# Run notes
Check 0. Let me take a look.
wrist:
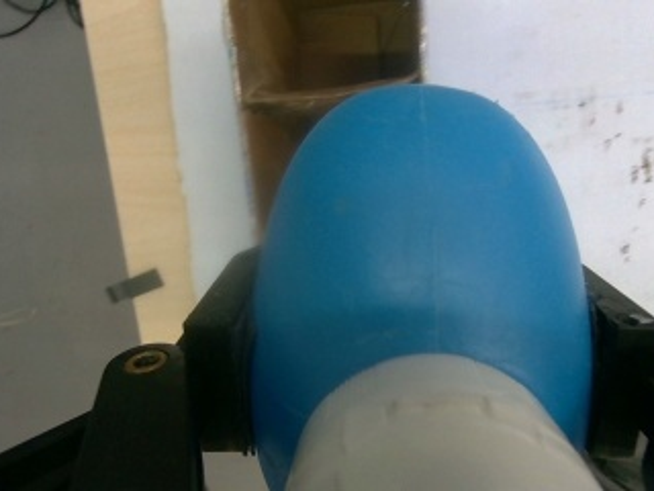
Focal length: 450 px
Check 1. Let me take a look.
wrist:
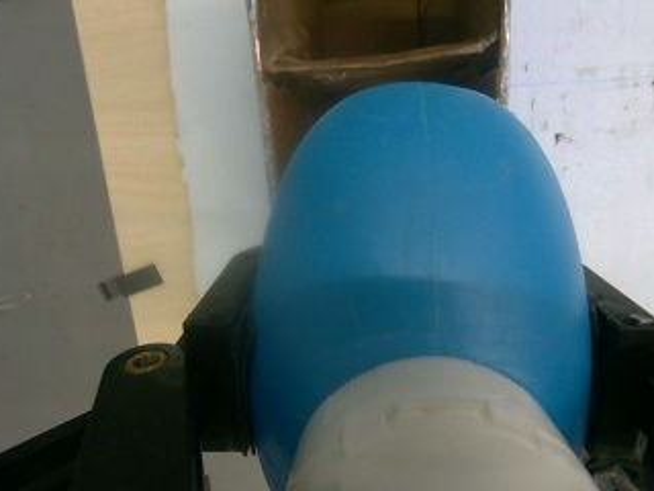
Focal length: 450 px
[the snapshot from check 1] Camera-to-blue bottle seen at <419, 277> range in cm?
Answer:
Roughly 6.9 centimeters.
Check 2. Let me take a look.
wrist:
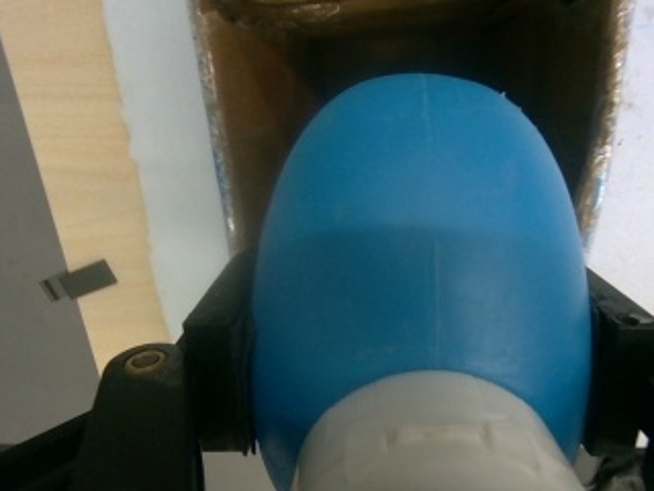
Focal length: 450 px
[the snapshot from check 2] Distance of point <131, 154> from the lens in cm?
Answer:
About 31.3 centimeters from the camera.
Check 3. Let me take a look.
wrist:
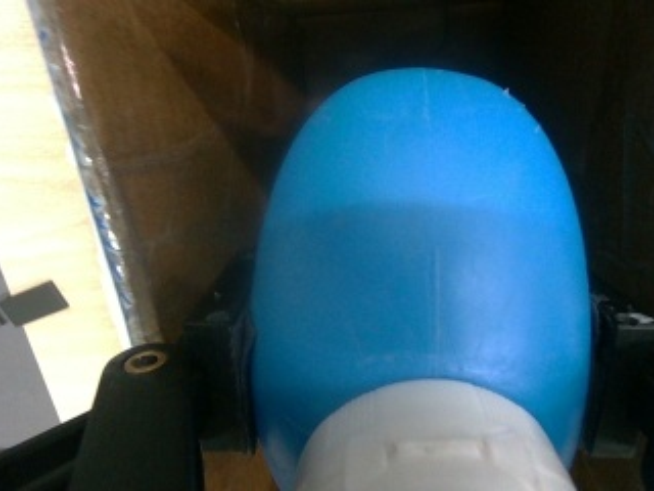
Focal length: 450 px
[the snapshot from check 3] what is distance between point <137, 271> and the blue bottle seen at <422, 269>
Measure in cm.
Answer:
About 4.9 centimeters, straight-line.
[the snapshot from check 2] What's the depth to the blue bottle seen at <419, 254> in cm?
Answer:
I'd say 7.0 centimeters.
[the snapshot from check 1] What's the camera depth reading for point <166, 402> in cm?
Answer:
It's about 6.2 centimeters away.
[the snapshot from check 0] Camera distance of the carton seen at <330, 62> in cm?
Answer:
Around 39.1 centimeters.
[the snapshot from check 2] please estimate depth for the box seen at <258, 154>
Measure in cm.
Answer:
Maybe 14.8 centimeters.
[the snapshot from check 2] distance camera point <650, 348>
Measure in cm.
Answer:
About 7.1 centimeters from the camera.
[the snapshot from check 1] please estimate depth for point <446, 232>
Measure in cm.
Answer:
Somewhere near 7.1 centimeters.
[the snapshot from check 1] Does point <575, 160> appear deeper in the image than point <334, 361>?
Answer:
yes
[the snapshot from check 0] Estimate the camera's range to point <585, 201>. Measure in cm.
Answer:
About 38.6 centimeters.
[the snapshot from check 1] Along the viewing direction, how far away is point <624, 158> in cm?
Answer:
32.6 centimeters, roughly.
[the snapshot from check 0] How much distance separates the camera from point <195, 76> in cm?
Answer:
I'd say 42.6 centimeters.
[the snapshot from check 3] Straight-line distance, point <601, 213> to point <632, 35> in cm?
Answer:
About 4.1 centimeters.
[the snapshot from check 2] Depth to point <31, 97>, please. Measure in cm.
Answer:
Its depth is about 31.5 centimeters.
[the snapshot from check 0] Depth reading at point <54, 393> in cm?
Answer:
It's about 130.2 centimeters away.
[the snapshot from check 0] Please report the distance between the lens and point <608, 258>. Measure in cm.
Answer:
39.3 centimeters, roughly.
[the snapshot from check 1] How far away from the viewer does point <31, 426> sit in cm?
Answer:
Depth: 131.8 centimeters.
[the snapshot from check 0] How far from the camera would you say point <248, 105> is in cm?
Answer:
25.6 centimeters from the camera.
